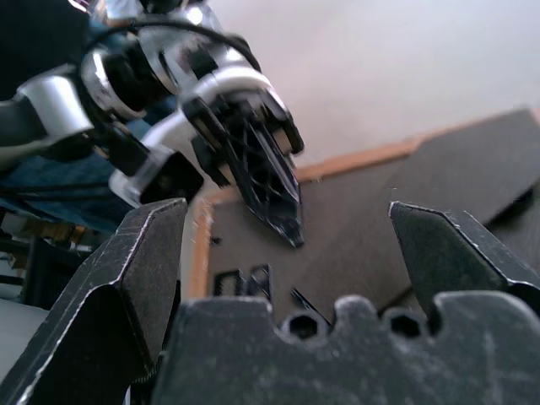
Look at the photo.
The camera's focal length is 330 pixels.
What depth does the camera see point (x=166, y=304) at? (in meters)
approx. 0.077 meters
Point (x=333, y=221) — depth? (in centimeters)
approx. 16.0 centimeters
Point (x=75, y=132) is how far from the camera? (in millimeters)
approx. 253 millimeters
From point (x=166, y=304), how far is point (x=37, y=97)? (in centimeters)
approx. 24.1 centimeters
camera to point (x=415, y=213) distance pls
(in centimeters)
approx. 8.8 centimeters
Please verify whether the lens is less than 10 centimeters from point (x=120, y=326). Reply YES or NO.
YES
